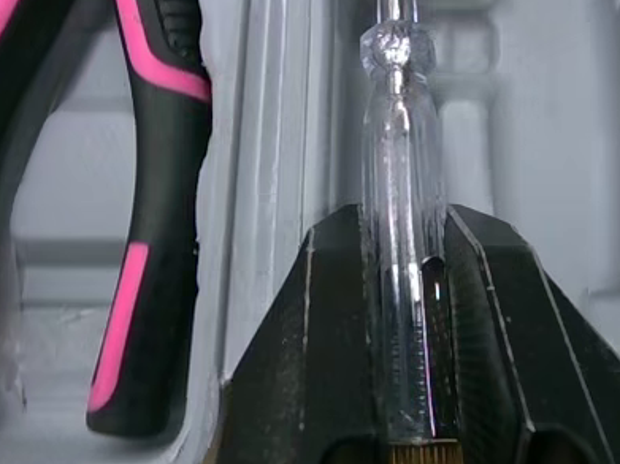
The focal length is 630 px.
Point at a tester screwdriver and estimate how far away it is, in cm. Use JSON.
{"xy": [398, 114], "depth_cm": 9.9}
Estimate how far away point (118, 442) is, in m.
0.103
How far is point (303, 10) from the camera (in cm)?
10.3
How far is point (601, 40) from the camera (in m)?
0.122
